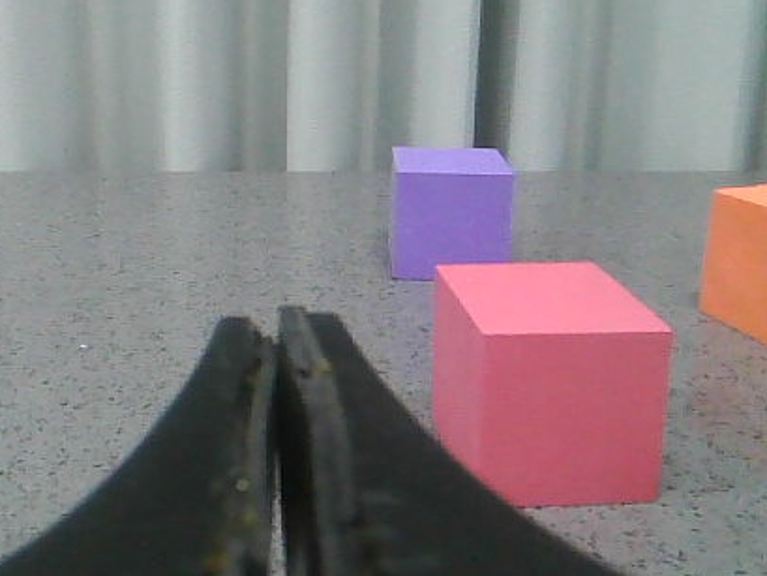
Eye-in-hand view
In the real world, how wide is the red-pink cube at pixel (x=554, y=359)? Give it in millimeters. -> I'd estimate 81 mm.
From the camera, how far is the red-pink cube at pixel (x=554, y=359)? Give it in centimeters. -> Close to 28.6 cm.
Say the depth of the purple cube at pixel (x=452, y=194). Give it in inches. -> Looks like 18.8 in.
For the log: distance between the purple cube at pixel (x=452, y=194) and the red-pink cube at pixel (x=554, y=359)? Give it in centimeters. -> 19.8 cm or so.
